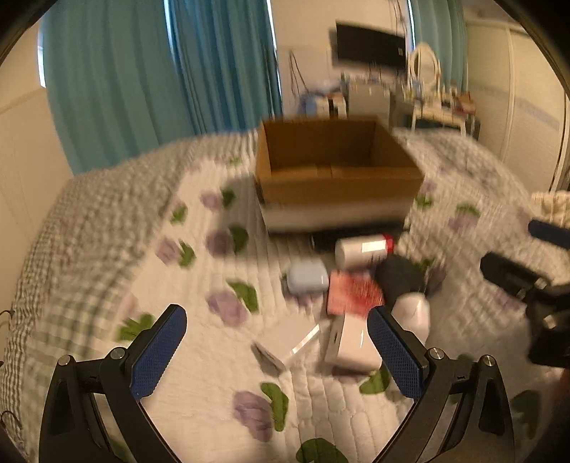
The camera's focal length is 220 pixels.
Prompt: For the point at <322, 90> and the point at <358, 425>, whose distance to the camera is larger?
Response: the point at <322, 90>

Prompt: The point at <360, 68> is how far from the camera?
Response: approximately 1.62 meters

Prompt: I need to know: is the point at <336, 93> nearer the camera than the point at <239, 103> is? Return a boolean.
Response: true

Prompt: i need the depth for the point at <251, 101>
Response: approximately 1.91 meters

